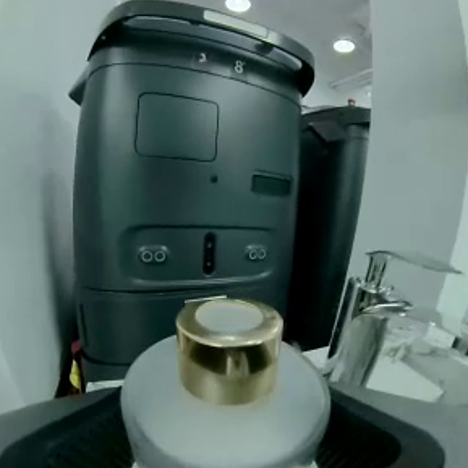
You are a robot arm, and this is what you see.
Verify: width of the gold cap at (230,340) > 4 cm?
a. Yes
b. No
b
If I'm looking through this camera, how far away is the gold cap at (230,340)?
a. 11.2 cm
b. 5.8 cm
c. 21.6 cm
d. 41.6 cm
b
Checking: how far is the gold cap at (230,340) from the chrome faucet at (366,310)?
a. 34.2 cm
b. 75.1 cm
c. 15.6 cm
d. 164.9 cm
c
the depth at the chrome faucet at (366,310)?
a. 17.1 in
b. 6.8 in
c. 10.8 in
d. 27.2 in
b
